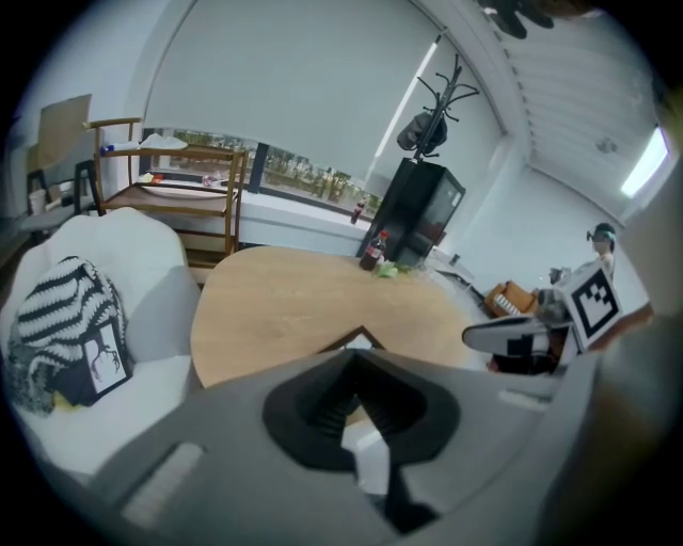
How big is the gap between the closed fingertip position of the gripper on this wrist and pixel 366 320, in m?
0.284

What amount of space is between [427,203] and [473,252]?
2.412 m

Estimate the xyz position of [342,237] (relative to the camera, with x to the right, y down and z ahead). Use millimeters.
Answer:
(-45, -248, 1259)

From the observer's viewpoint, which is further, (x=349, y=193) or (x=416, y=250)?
(x=349, y=193)

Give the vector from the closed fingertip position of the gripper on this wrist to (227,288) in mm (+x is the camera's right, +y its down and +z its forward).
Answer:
(-254, -12, 175)

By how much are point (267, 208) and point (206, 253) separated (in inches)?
18.33

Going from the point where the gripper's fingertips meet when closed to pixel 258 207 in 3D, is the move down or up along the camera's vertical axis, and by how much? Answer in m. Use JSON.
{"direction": "up", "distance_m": 0.422}

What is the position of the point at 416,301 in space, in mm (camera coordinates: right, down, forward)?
(253, 121, 559)

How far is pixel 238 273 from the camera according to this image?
0.327 meters

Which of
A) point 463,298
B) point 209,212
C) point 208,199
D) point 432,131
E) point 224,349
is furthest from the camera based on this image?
point 463,298

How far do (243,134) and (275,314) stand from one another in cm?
108.9

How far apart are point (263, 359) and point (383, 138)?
1.470 metres

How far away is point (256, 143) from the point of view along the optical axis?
790 millimetres

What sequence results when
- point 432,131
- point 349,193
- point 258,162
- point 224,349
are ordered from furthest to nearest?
point 349,193 > point 258,162 > point 432,131 > point 224,349

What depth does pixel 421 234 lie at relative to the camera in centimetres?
102.4

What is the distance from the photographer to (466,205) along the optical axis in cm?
190.7

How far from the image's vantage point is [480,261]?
2608mm

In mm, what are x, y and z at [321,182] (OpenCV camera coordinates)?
(-213, -702, 1217)

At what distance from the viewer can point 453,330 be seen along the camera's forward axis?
0.501 m

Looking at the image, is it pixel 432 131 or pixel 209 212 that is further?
pixel 432 131

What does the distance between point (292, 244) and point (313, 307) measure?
887 mm

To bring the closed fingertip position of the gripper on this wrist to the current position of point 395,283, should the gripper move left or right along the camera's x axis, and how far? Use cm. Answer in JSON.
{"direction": "right", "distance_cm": 17.6}

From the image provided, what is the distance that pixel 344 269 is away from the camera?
53.0cm

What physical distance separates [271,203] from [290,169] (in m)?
0.333

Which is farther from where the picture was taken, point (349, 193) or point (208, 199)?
point (349, 193)

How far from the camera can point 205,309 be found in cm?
22.7

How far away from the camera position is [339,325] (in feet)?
1.104
